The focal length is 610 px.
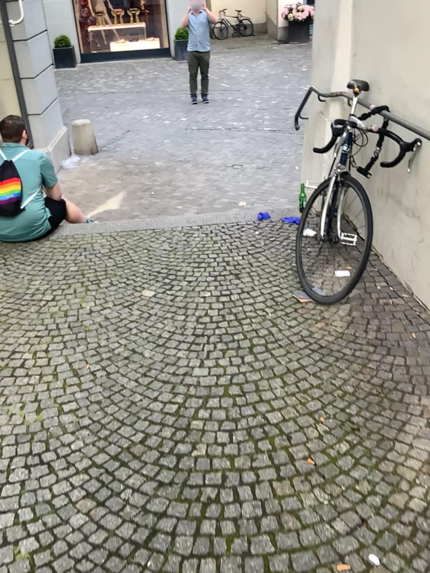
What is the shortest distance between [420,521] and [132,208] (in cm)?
355

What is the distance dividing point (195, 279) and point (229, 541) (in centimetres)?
195

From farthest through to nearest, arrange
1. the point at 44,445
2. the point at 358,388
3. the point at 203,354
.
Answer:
the point at 203,354
the point at 358,388
the point at 44,445

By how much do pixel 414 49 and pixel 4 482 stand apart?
2558mm

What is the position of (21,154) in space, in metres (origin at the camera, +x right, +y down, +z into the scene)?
(-1.36, -0.93, 4.25)

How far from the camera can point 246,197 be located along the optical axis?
4.97 meters

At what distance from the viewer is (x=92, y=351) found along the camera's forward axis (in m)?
2.93

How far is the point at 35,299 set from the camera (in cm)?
348

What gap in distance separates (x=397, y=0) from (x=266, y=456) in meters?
2.31

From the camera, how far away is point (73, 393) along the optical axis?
103 inches

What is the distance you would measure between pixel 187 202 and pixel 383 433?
3085mm

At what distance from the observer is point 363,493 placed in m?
1.97

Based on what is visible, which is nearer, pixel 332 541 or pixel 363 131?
pixel 332 541

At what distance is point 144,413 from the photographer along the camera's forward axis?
8.04 ft

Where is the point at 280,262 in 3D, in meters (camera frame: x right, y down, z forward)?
(0.41, -0.15, 3.75)

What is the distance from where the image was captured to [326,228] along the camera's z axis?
3.84m

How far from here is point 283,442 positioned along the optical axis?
2233 millimetres

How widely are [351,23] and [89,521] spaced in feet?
11.1

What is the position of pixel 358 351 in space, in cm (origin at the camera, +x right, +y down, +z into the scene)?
(64, 29, 274)

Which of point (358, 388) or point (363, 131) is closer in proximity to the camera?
point (358, 388)

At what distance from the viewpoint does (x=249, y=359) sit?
2768mm

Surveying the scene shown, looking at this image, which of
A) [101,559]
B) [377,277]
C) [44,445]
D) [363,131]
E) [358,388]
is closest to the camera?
[101,559]

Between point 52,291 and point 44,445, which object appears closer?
point 44,445
